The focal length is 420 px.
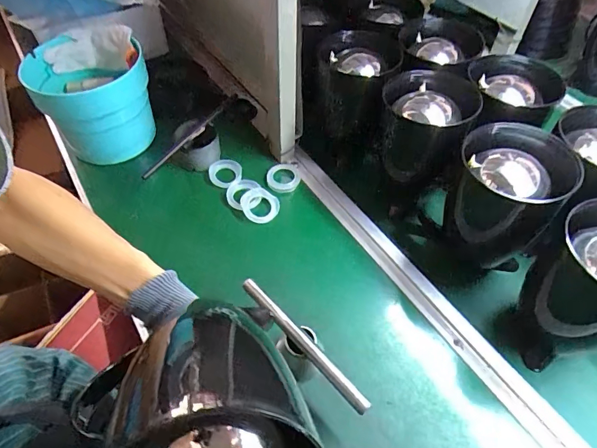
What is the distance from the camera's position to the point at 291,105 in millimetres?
665

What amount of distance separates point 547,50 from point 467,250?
60.0 centimetres

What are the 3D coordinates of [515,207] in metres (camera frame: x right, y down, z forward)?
(0.284, -0.022, 0.565)

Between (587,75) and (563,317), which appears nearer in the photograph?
(563,317)

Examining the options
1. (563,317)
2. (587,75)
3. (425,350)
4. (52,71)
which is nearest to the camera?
(563,317)

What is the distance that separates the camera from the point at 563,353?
20.57 inches

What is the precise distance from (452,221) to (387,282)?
14.0 centimetres

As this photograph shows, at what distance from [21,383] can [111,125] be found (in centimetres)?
44.5

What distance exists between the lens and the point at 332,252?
2.143 feet

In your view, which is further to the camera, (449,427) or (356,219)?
(356,219)

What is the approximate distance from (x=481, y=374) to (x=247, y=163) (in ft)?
1.640

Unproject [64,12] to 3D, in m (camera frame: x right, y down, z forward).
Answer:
(-0.408, -0.369, 0.715)

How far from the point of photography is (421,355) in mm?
547

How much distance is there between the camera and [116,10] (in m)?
0.759

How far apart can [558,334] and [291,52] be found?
48.9 centimetres

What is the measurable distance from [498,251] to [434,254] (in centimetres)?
9.3

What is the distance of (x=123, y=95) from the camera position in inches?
27.33

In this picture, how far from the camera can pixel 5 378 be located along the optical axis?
1.357 feet

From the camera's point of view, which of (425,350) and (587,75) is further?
(587,75)

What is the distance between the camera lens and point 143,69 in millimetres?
682

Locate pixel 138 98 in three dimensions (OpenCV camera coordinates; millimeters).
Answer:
(-272, -214, 704)

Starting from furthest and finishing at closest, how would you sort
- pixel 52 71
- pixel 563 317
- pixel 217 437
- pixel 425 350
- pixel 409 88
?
pixel 52 71 → pixel 409 88 → pixel 425 350 → pixel 563 317 → pixel 217 437

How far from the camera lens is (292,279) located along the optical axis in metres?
0.688
